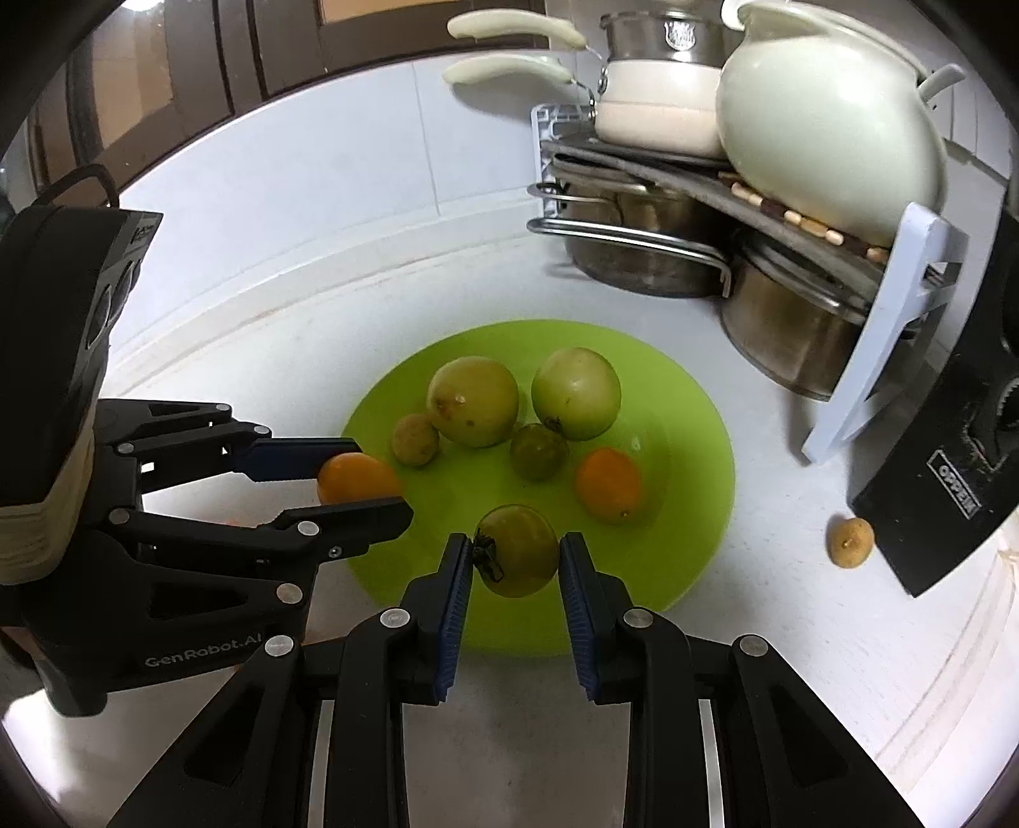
Width-wise, the small green fruit at (x=518, y=559) comes in at 25 mm.
As the crow flies, the green plate at (x=700, y=446) to the small green fruit at (x=518, y=559) is 136 mm.
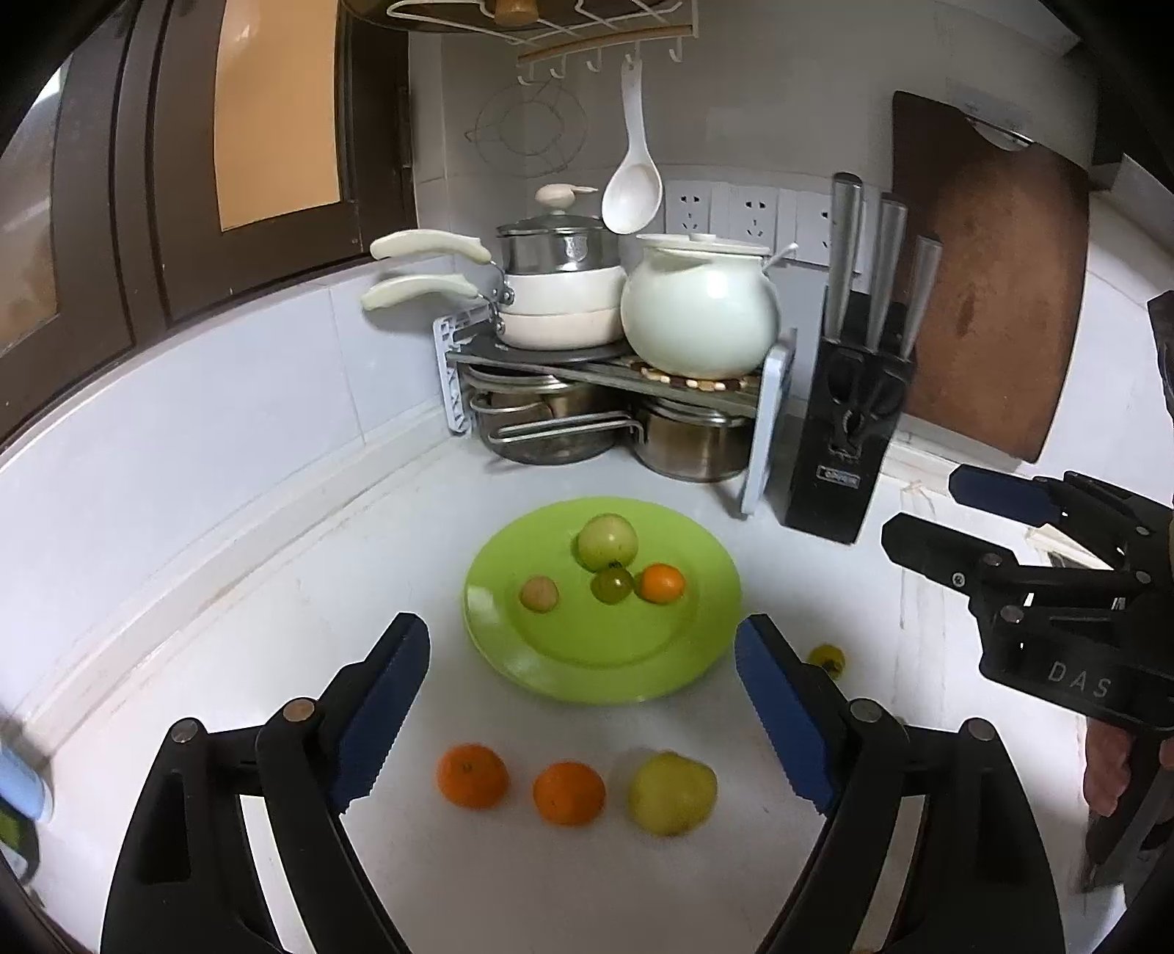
As the crow flies, the small dark green fruit at (x=613, y=585) to the green apple at (x=607, y=541) is 37 mm.
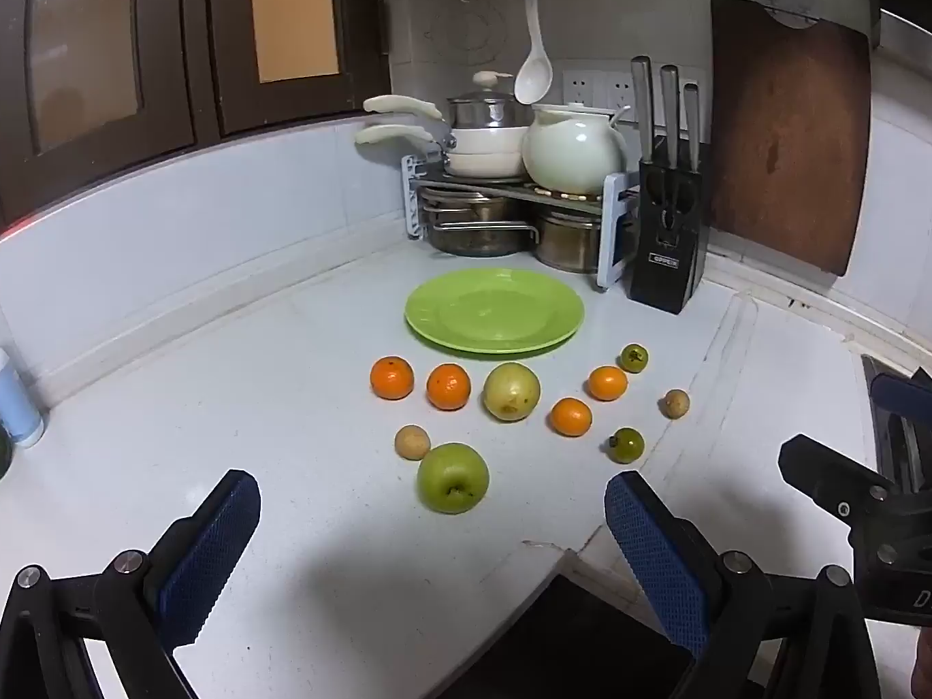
As the crow flies, the pale yellow-green pear-like fruit at (x=511, y=391) to the green plate at (x=495, y=310) is 209 mm.
